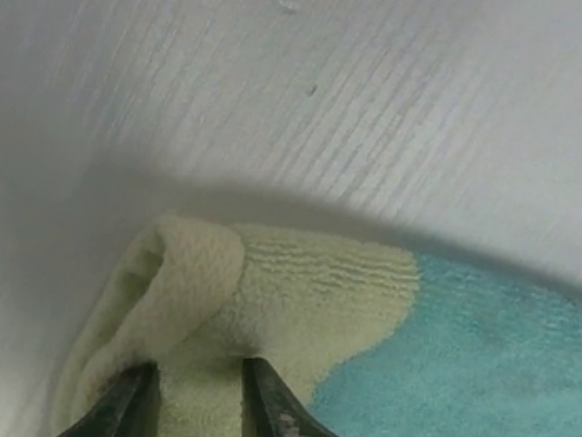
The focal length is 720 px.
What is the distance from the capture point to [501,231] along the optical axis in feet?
0.543

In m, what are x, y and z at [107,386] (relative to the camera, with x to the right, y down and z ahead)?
(-0.033, 0.030, 0.123)

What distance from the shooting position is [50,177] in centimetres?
11.6

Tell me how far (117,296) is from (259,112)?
42 millimetres

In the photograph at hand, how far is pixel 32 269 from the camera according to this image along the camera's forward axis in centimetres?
12.3

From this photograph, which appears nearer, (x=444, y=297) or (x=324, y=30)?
(x=324, y=30)

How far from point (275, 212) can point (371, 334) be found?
37 millimetres

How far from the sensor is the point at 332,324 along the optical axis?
5.83 inches

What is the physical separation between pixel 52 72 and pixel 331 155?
5.3cm

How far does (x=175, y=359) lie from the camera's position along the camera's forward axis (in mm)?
137

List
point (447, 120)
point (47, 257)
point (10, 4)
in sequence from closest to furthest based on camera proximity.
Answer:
point (10, 4)
point (47, 257)
point (447, 120)

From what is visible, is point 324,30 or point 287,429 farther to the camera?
point 324,30

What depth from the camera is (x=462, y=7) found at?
133 millimetres

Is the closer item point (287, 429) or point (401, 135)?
point (287, 429)

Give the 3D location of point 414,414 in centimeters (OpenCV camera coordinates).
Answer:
(3.0, 4.8, 17.8)

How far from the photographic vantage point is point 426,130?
143mm

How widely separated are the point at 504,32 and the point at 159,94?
0.065m

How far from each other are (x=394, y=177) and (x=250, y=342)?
0.141 feet

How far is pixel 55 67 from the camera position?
0.107 meters

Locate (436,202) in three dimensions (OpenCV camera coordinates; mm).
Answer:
(29, -3, 154)

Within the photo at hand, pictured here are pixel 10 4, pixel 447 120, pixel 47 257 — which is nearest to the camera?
pixel 10 4

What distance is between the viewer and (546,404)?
0.193 m

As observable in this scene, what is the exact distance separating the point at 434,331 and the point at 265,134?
0.203 ft
